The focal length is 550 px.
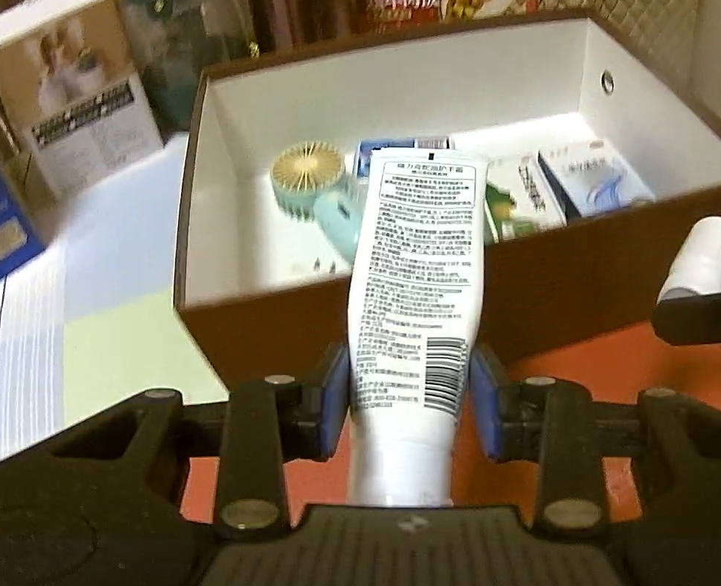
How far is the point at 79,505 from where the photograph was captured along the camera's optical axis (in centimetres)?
6.2

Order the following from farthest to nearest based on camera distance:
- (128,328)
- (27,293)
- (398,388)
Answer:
(27,293) > (128,328) > (398,388)

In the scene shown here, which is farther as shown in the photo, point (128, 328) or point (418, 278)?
point (128, 328)

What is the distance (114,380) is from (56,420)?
0.185ft

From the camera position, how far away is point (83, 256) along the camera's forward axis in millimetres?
452

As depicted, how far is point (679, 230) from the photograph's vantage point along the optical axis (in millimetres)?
268

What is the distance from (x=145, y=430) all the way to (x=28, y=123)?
47.8 cm

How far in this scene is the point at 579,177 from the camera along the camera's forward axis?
376mm

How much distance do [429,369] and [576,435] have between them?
0.236 feet

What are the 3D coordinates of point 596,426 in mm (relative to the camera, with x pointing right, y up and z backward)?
(38, -23, -82)

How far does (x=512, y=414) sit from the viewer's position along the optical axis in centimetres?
10.5

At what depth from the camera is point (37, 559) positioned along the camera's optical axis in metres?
0.052

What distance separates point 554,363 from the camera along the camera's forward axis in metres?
0.337

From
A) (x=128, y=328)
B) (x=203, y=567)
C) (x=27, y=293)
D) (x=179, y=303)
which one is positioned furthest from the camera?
(x=27, y=293)

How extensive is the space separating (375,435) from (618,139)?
1.303 ft

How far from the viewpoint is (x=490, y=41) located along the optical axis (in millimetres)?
416

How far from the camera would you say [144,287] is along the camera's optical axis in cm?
42.1

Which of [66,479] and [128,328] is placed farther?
[128,328]

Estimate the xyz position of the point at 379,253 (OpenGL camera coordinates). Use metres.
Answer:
(0.006, 0.012, -0.172)

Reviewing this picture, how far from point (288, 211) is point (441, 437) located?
0.328 meters

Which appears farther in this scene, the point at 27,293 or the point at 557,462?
the point at 27,293

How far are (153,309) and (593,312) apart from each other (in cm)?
31.4

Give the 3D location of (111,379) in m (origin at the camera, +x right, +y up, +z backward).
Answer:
(-0.181, -0.066, -0.369)
